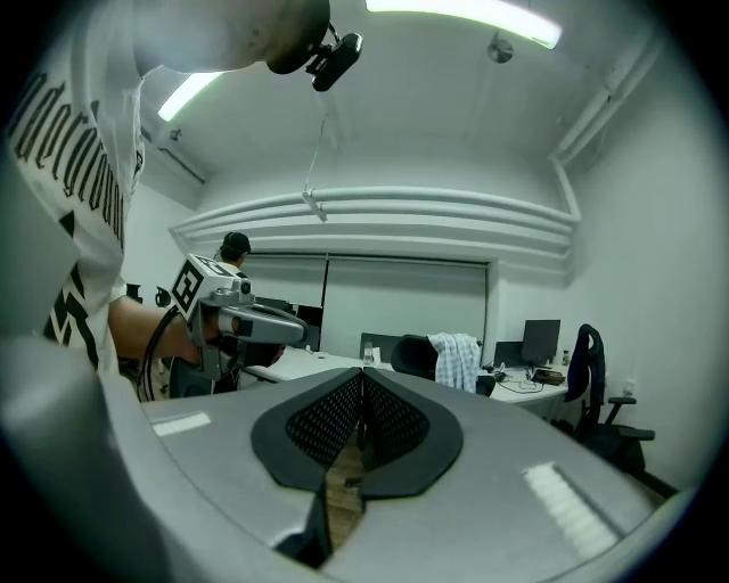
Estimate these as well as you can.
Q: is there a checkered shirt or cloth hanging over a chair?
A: yes, there is
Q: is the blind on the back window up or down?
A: the blind is pulled down over the window.
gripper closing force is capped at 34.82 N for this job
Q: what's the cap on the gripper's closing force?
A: 34.82 N
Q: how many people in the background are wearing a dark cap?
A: just one
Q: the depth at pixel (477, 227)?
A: 1.36 metres.
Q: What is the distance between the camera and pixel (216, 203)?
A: 1.97 metres.
